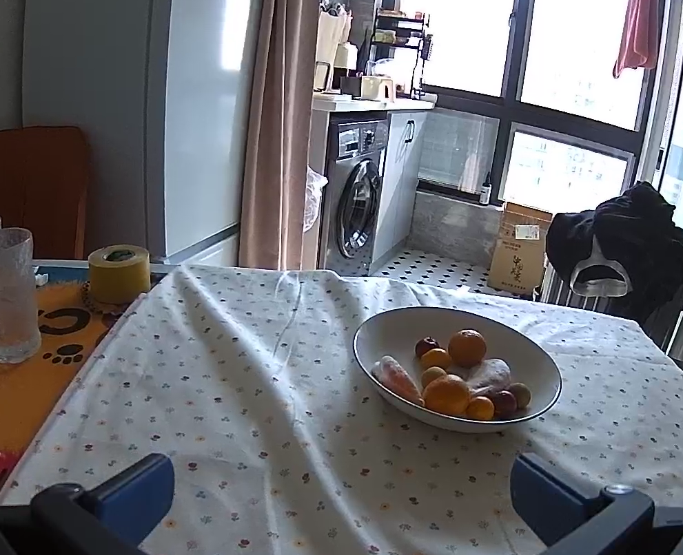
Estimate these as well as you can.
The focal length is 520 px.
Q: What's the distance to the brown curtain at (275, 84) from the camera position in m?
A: roughly 1.32m
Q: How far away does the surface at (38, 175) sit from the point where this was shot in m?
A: roughly 1.04m
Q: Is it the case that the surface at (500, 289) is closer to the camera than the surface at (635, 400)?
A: no
